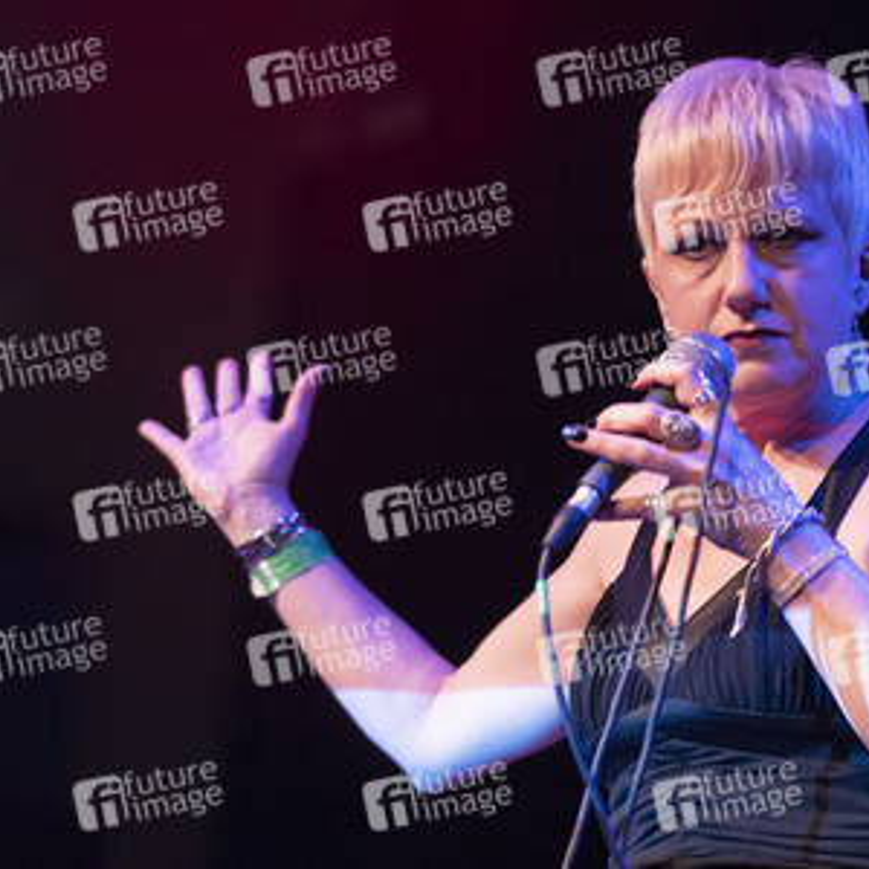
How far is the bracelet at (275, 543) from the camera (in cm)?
338.0
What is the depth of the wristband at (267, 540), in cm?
338.0
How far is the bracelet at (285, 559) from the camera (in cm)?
338.0
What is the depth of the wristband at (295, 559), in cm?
338.0
